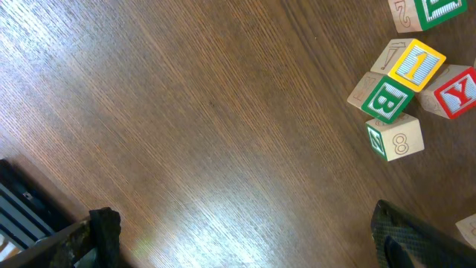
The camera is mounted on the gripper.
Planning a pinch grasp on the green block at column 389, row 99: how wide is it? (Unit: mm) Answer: 29
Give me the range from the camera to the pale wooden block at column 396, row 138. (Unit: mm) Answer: 198
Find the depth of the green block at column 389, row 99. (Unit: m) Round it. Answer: 0.19
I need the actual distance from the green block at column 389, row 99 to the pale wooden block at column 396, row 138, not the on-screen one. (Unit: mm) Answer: 34
